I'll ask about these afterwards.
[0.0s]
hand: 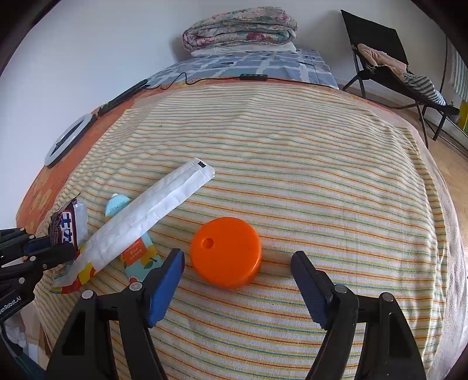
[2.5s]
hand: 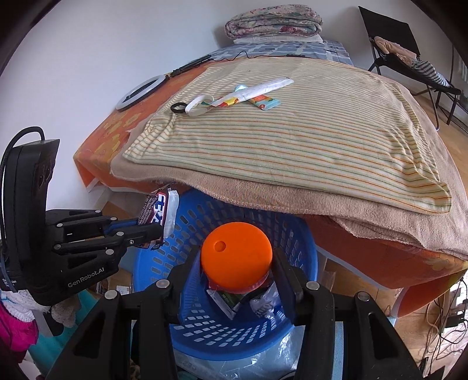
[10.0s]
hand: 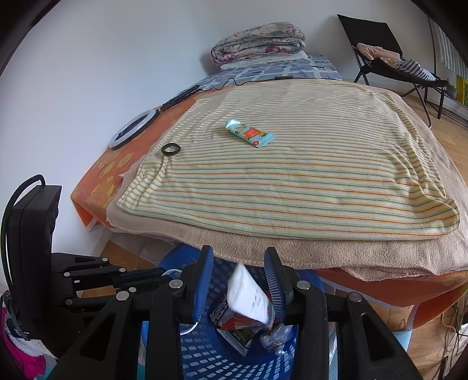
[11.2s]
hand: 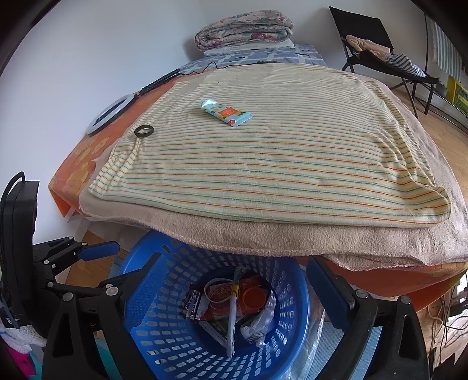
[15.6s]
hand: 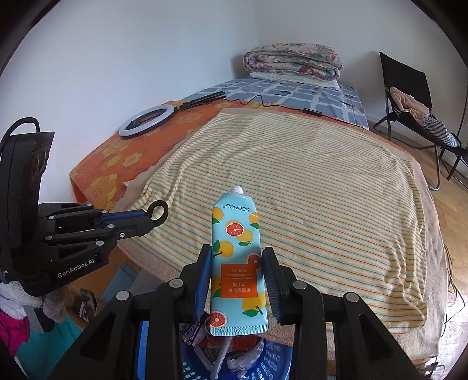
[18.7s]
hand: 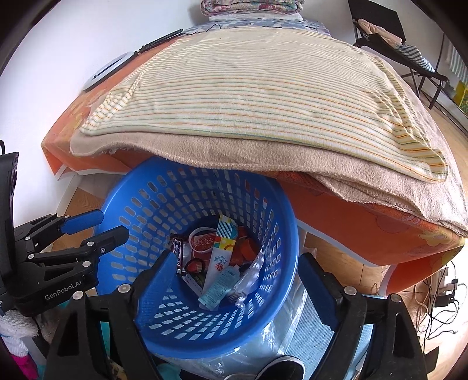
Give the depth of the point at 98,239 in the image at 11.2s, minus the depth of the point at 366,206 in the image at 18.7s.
47.3 cm
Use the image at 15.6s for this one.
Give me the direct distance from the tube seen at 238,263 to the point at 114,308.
about 7.4 cm
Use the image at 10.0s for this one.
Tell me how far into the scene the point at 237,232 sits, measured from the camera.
about 18.0 cm
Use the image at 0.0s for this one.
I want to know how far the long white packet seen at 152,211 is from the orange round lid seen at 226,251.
about 7.1 cm
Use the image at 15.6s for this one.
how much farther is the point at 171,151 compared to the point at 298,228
about 16.5 cm
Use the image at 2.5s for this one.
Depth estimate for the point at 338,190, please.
about 15.3 cm
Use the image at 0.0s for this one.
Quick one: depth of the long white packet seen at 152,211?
about 13.4 cm
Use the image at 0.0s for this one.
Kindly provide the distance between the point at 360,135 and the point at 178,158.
about 23.2 cm
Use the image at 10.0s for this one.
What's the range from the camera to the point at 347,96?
about 30.1 cm
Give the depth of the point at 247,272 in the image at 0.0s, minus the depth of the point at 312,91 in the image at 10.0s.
-25.1 cm
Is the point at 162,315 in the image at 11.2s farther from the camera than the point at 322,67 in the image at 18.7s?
yes
